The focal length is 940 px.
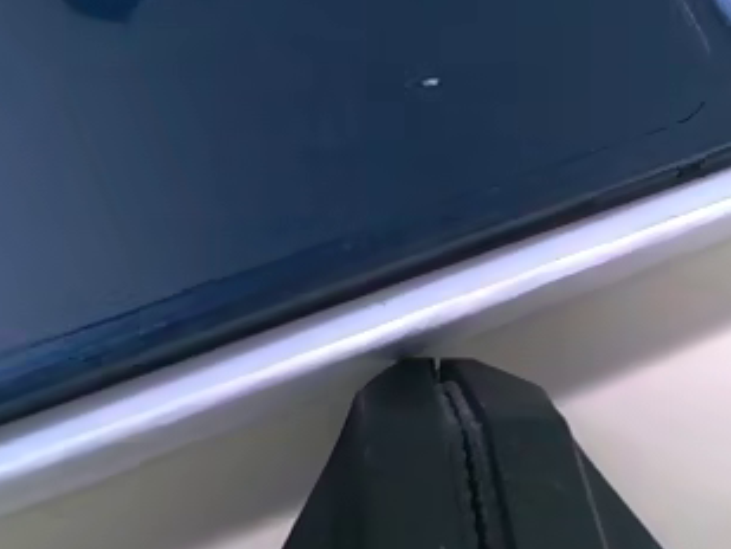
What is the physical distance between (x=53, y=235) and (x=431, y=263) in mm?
35

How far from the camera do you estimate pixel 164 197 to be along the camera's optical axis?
0.084 metres

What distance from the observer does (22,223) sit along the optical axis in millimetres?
81

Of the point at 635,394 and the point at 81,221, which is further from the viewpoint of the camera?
the point at 635,394

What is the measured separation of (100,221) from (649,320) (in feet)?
0.227

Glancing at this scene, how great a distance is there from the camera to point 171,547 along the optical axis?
0.306 feet

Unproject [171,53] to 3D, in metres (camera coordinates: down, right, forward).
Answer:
(-0.021, -0.018, 0.090)

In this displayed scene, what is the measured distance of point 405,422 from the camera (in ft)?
0.247

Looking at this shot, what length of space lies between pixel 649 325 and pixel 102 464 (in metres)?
0.068

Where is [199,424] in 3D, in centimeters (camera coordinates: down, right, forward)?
(1.4, -1.6, 8.7)

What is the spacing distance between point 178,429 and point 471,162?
0.038 metres

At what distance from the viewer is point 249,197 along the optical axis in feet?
0.283

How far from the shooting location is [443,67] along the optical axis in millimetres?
96

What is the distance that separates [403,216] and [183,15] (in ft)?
0.095

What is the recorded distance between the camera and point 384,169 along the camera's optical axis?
9.0cm

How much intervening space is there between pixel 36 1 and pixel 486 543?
6.4 cm

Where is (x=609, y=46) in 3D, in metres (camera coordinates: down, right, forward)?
(-0.025, 0.026, 0.103)

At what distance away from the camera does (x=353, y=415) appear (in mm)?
76

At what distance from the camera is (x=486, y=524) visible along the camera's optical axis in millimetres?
67
